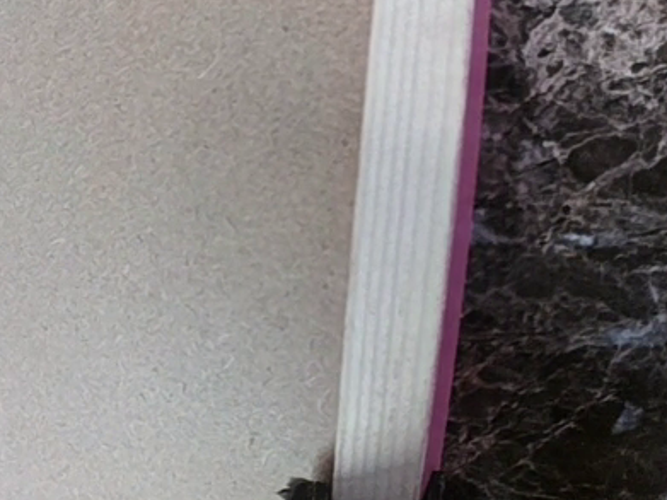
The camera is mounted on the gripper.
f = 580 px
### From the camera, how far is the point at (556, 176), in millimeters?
The image puts the point at (556, 176) at a depth of 89 mm.

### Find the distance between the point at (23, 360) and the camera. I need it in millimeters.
The depth at the point at (23, 360) is 126 mm.

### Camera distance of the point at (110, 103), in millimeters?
From where the picture was taken, the point at (110, 103) is about 108 mm away.

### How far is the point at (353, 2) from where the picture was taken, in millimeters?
The distance from the camera to the point at (353, 2) comes out to 90 mm.

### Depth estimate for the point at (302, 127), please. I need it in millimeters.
Relative to the camera, the point at (302, 127) sits at a depth of 95 mm.

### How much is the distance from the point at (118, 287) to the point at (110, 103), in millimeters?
The point at (110, 103) lies at a distance from the point at (118, 287) of about 37 mm.

